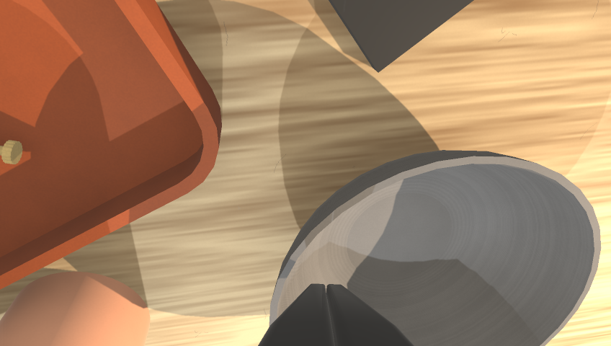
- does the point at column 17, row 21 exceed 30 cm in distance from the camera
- No.
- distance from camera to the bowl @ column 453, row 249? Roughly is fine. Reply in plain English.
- Roughly 22 cm from the viewpoint.
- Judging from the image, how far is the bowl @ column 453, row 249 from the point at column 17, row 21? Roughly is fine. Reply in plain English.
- Looks like 23 cm.
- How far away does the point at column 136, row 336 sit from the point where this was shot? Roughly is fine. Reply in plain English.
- Maybe 20 cm.
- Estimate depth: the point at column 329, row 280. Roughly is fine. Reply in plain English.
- It's 21 cm away.
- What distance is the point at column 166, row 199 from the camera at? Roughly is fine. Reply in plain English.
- Somewhere near 16 cm.
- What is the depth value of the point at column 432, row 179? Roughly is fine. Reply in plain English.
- It's 20 cm away.
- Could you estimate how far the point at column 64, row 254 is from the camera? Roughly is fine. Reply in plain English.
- 16 cm.
